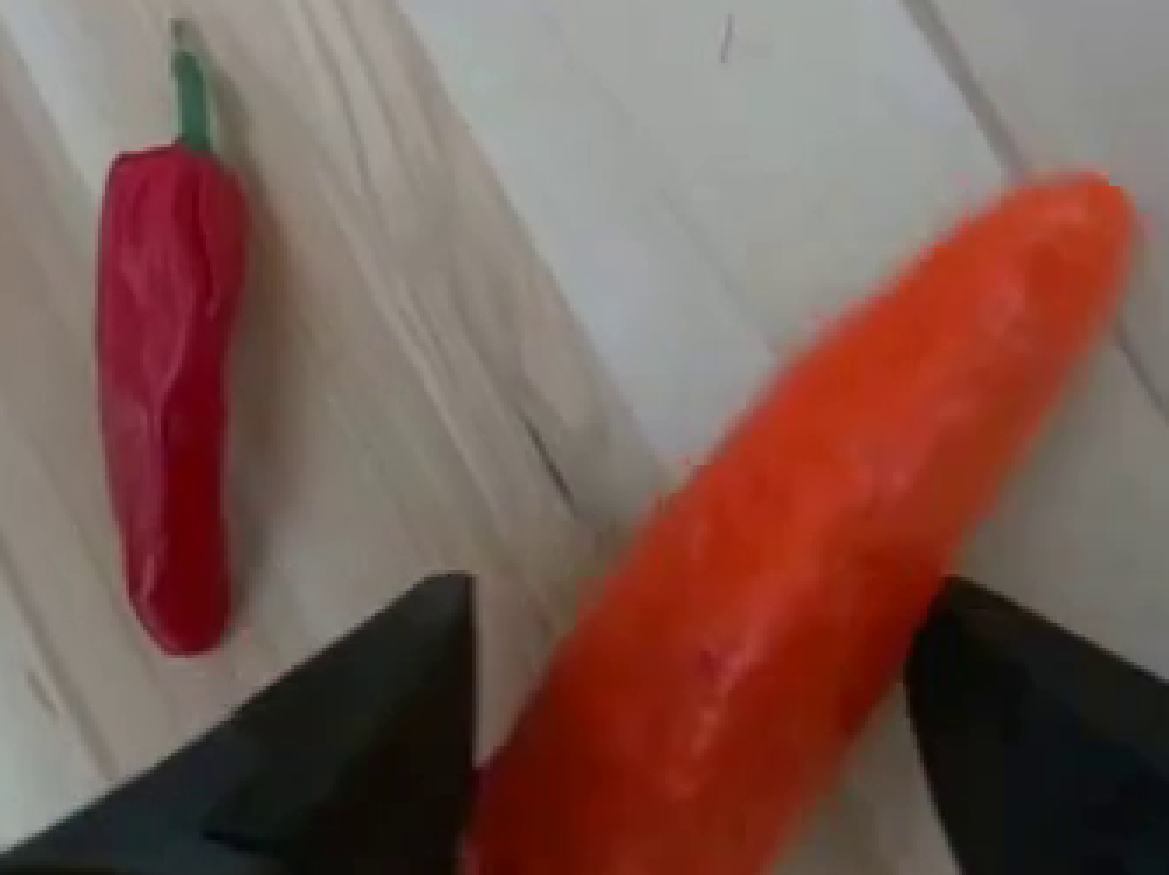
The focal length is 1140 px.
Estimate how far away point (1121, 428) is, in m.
0.102
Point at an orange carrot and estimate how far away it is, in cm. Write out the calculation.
Location: (806, 565)
Endpoints: (637, 534), (883, 689)
Span in the image = √((883 - 637)² + (689 - 534)²) = 291 px
True span ≈ 2.4 cm
Depth = focal length · true span / span in the image = 1140 · 2.4 / 291 = 9.4 cm
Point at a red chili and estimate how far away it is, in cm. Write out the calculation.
Location: (166, 358)
Endpoints: (157, 641), (182, 22)
Span in the image = √((182 - 157)² + (641 - 22)²) = 620 px
True span ≈ 6.9 cm
Depth = focal length · true span / span in the image = 1140 · 6.9 / 620 = 12.7 cm
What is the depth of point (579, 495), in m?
0.115
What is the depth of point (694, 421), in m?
0.112
